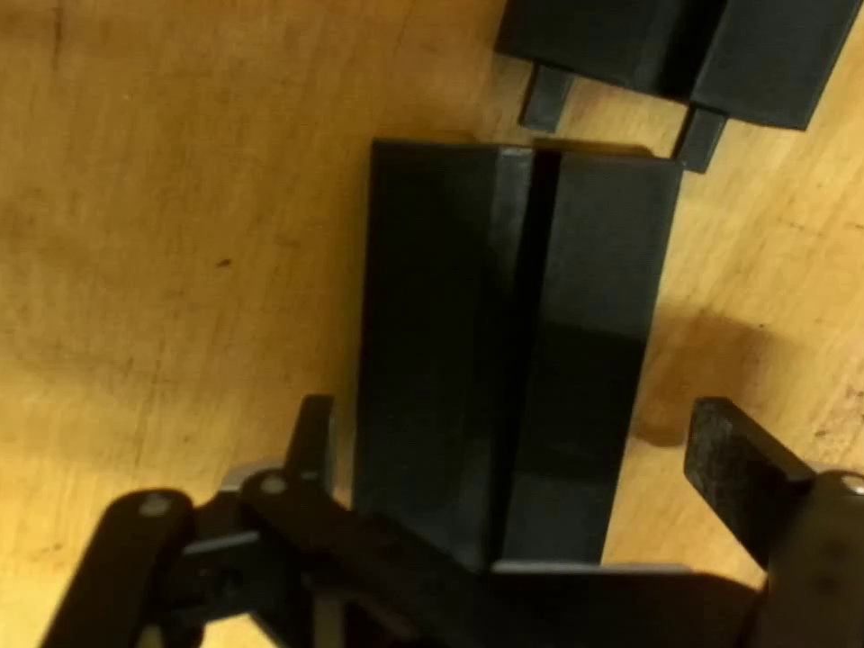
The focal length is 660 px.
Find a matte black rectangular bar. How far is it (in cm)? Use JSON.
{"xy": [616, 196], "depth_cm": 13.6}
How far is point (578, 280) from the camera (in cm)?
14.2
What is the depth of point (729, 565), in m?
0.19
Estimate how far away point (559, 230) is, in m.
0.14
